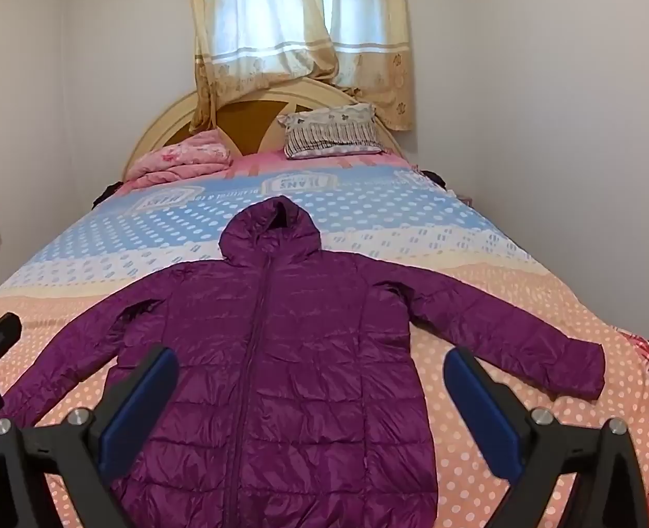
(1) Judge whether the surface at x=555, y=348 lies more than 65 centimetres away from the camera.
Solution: no
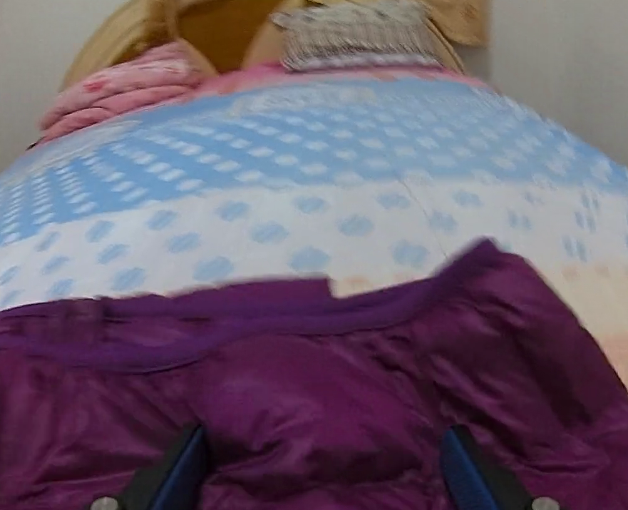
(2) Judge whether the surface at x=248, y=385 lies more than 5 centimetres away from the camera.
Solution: yes
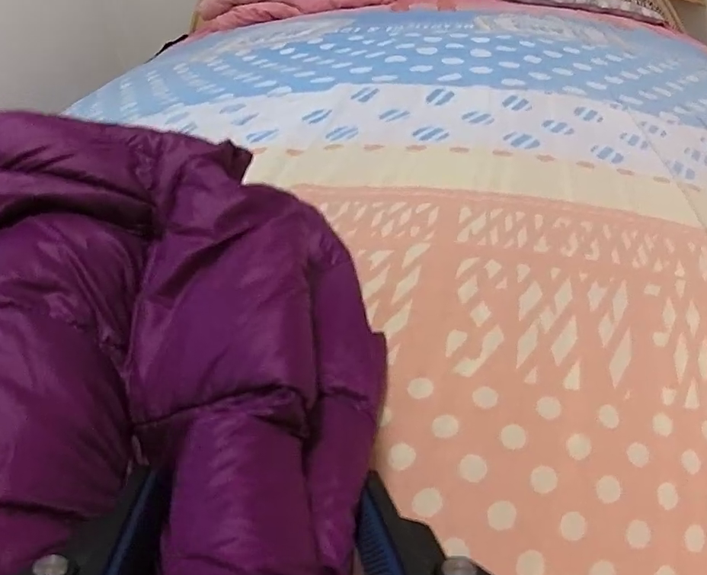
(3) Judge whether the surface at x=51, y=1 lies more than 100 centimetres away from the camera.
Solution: yes
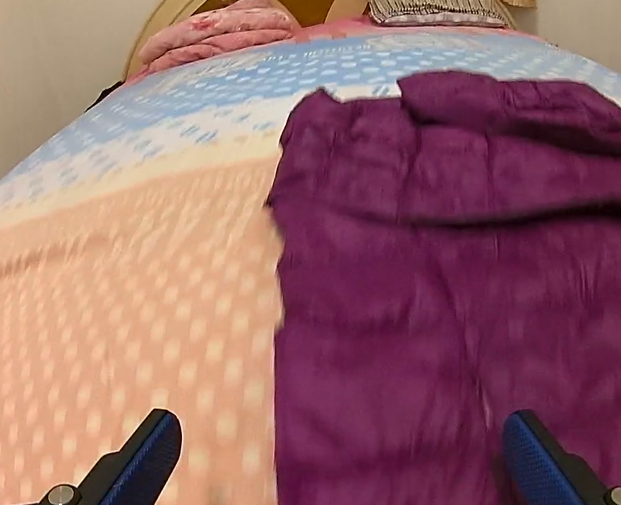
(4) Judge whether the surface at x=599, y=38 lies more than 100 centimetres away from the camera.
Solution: yes
